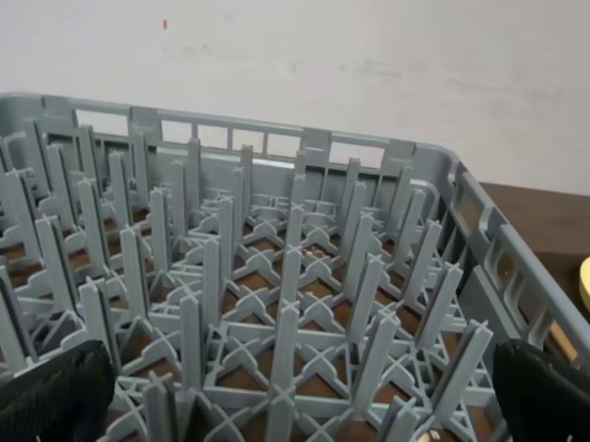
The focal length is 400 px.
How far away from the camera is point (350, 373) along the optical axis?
273 millimetres

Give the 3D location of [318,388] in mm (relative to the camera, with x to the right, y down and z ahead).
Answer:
(16, 113, 267)

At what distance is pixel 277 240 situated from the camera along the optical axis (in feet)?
1.324

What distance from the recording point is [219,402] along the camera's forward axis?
24.9 cm

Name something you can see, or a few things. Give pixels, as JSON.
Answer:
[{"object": "dish rack", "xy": [273, 308]}]

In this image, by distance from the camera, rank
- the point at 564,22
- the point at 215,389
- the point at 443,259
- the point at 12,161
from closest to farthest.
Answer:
the point at 215,389, the point at 443,259, the point at 12,161, the point at 564,22

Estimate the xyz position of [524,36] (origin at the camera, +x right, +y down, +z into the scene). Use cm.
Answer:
(30.4, -24.5, 52.1)

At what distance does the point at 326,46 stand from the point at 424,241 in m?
0.340

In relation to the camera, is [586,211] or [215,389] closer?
[215,389]

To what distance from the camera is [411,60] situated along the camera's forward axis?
54.0 cm

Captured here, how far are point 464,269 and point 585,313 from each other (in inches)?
5.32

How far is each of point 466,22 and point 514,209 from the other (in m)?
0.260

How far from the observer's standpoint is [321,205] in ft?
1.521

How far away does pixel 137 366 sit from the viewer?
0.854 ft

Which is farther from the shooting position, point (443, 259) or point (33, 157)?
point (33, 157)

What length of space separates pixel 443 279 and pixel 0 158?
0.432 meters

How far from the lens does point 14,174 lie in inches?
11.62

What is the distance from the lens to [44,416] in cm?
7.4
